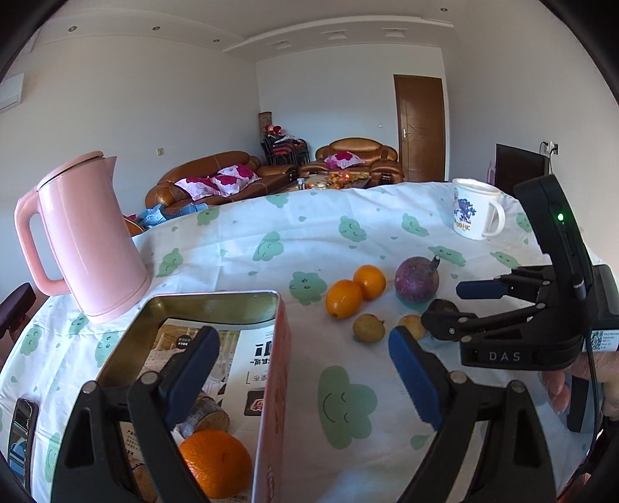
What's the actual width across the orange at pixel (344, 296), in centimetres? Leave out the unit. 3
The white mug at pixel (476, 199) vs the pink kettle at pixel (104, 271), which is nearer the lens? pink kettle
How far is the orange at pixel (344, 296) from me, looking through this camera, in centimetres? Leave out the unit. 22
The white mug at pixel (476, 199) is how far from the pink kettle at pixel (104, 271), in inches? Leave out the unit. 23
